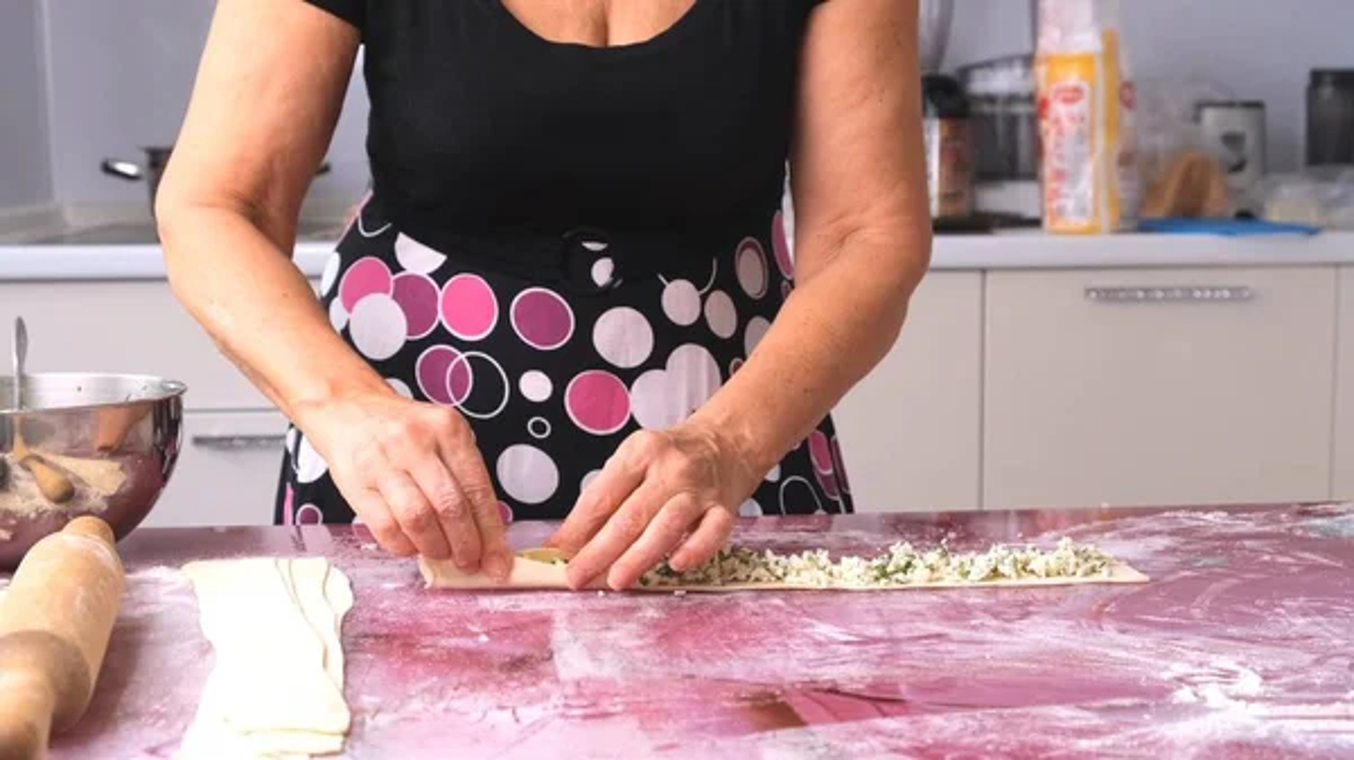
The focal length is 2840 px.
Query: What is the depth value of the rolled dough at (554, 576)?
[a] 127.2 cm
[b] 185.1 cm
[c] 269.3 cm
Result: b
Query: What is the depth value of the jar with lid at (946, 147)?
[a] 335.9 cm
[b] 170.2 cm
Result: a
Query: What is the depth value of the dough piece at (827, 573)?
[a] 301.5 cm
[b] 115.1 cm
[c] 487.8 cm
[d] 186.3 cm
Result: d
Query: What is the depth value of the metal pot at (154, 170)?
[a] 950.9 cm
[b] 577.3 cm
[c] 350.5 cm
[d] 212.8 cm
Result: c
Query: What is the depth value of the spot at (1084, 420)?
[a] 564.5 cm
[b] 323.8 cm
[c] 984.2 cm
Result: b
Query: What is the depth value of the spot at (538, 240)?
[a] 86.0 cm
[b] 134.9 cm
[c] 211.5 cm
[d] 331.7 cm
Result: c
